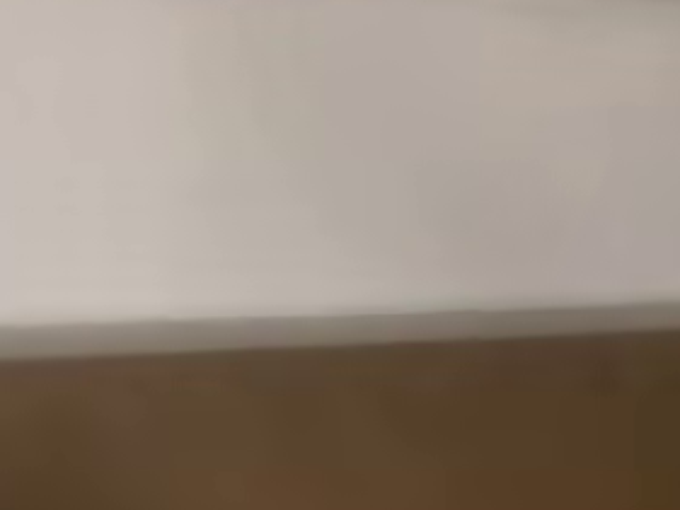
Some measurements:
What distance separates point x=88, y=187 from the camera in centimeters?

64.1

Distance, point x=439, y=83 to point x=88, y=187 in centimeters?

30.3

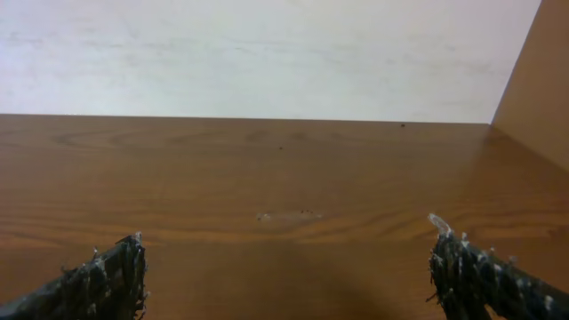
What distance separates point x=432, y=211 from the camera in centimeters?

38.7

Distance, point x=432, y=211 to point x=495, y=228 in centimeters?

7.5

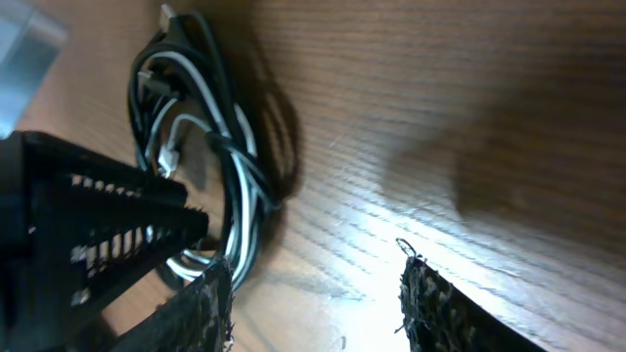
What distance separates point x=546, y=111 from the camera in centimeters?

9.6

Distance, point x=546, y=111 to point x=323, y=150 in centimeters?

8.3

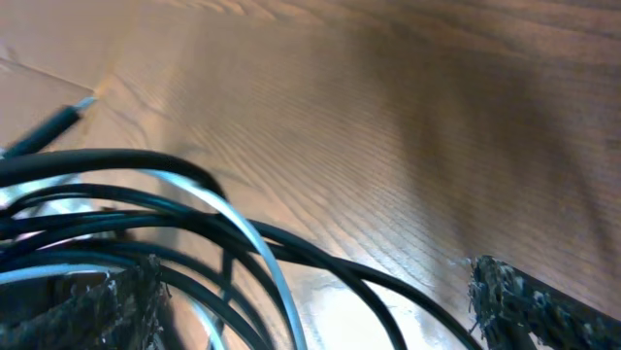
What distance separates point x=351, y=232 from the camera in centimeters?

24.8

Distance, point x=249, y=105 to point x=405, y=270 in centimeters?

25.5

